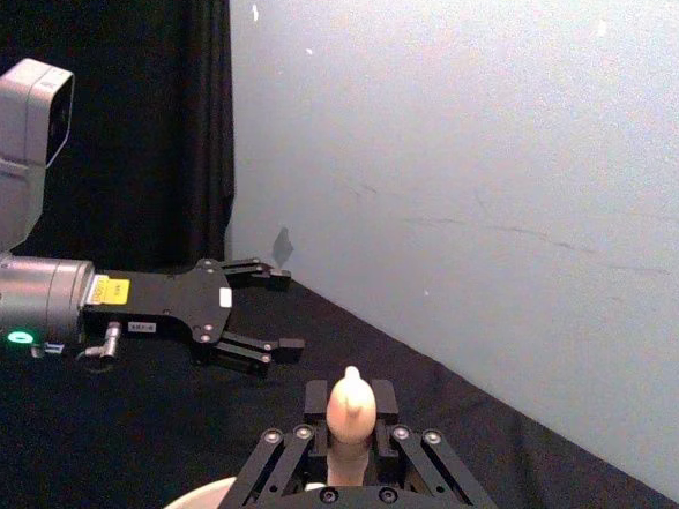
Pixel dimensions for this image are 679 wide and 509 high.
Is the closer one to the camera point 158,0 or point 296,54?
point 296,54

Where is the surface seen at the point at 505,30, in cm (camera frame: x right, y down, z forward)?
(16.1, -21.8, 44.1)

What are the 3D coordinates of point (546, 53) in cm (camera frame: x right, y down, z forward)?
(18.8, -18.2, 41.2)

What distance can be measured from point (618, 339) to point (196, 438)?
374 mm

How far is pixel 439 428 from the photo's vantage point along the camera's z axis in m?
0.421

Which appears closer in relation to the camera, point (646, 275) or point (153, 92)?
point (646, 275)

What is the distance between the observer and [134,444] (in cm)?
38.5

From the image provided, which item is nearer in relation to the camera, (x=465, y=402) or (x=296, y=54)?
(x=465, y=402)

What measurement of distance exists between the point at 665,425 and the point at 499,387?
0.150 metres

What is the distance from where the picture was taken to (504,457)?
39.0 centimetres

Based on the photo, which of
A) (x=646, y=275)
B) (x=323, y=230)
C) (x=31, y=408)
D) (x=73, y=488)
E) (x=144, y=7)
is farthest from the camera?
(x=144, y=7)

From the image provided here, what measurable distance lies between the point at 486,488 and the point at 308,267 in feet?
1.518

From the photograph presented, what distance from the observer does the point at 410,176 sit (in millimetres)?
560

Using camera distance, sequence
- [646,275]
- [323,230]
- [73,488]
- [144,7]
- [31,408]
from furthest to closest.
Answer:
[144,7] → [323,230] → [31,408] → [646,275] → [73,488]

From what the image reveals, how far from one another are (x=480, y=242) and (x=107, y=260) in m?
0.756

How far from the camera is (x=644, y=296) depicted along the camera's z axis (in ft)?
1.225

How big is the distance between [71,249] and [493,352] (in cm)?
79.9

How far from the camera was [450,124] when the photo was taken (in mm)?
503

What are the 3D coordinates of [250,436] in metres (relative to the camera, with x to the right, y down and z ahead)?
(-0.079, 0.161, 0.400)

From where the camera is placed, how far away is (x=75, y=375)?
47.3 cm

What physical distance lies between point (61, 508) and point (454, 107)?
1.655 ft

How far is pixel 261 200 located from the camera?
86.3 cm

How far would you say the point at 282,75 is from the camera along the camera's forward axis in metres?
0.757
